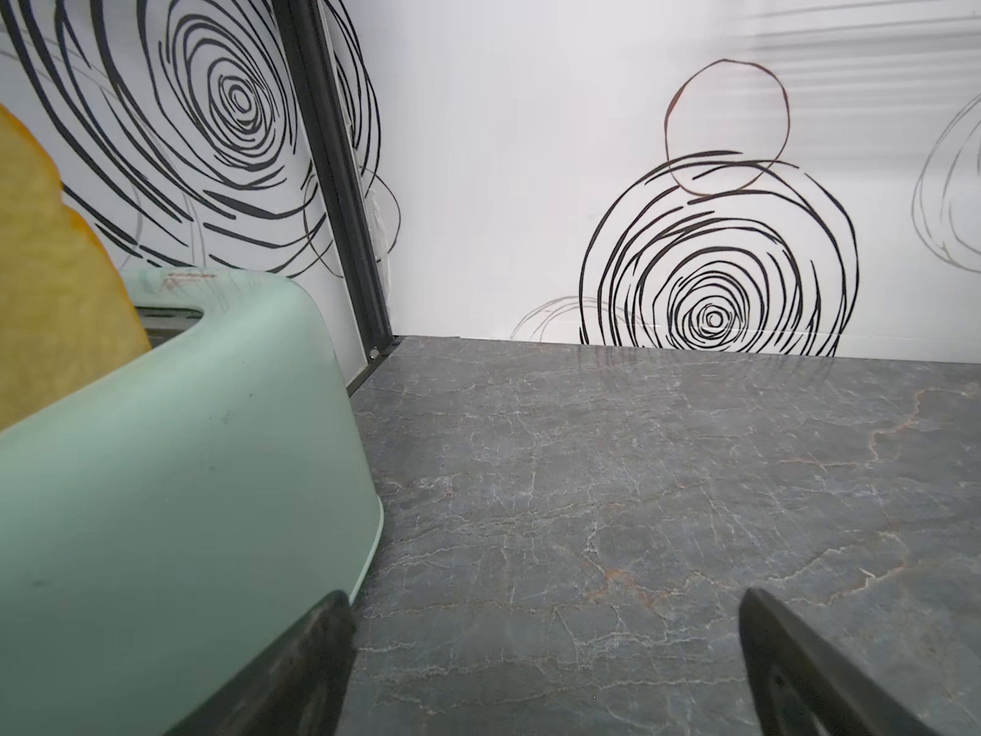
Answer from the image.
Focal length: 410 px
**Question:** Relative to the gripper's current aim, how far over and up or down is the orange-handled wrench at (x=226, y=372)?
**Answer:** I don't see an orange-handled wrench.

**Question:** the mint toaster at (x=151, y=510) less than 0.05 m from the end effector fingertips
Yes or no?
**Answer:** no

